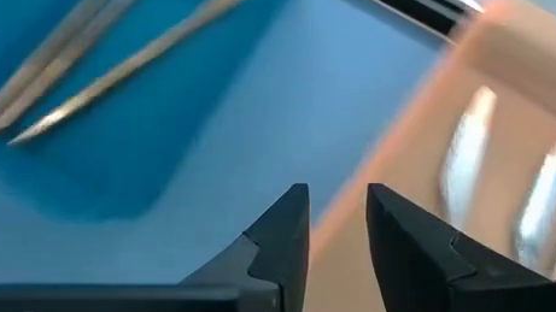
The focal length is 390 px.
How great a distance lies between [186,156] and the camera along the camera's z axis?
26.8 centimetres

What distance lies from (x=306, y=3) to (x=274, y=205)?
0.805ft

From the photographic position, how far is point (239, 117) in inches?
10.82

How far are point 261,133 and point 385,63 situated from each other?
10.4 centimetres

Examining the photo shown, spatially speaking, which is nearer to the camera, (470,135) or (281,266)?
(281,266)

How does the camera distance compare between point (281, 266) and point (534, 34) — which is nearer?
point (281, 266)

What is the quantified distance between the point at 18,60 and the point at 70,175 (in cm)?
10.2

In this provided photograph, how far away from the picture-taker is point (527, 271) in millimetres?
62

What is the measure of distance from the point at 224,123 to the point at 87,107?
98mm

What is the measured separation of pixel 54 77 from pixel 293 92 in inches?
6.78

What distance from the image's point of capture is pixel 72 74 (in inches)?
11.50

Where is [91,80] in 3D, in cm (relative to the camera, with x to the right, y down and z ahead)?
(-13.4, -5.5, 28.9)

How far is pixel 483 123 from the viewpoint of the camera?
25.5cm

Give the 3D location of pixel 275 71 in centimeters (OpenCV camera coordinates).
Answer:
(-0.1, -6.1, 28.3)

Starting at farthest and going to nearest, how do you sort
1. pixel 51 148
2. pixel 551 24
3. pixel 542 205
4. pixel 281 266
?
pixel 51 148 → pixel 542 205 → pixel 551 24 → pixel 281 266

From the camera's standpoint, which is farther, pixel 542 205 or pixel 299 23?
pixel 299 23

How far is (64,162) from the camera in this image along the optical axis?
0.897 feet

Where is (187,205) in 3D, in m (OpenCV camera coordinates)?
(-0.058, 0.032, 0.260)

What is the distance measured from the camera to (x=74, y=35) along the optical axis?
301 millimetres

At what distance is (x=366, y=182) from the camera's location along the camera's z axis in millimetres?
252

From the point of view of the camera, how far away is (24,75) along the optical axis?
0.292 metres

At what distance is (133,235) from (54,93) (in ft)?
0.395

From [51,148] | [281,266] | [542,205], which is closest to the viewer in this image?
[281,266]
